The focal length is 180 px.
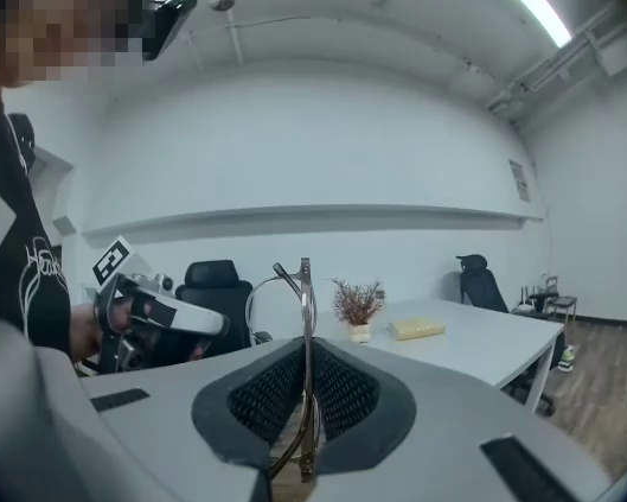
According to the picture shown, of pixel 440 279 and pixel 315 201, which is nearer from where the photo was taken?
pixel 315 201

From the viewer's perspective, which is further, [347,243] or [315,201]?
[347,243]

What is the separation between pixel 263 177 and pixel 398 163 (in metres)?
1.019

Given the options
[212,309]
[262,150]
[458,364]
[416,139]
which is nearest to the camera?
[458,364]

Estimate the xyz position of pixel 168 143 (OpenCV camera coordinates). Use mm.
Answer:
(-1161, -874, 1075)

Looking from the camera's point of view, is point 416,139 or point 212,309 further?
point 416,139

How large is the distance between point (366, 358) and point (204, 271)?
1235 mm

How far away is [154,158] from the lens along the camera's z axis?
1.059m

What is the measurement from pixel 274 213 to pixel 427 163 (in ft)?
4.293

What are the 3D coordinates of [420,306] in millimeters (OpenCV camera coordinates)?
(732, 381, 1096)

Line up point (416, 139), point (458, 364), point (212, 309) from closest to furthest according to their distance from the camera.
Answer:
point (458, 364) < point (212, 309) < point (416, 139)

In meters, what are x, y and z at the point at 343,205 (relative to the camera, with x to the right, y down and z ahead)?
(0.202, -0.308, 1.193)

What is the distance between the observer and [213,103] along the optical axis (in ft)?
3.694

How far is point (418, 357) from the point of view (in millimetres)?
504

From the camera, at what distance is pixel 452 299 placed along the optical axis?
4.463 feet

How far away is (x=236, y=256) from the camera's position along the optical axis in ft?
3.942

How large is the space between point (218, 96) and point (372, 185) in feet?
4.881

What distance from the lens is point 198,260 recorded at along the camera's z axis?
1.170m

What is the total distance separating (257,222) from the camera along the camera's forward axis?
1230 mm

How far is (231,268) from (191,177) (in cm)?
73.1

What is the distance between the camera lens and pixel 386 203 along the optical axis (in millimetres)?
1201

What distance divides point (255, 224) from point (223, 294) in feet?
1.727

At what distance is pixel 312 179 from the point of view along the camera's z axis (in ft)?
3.821
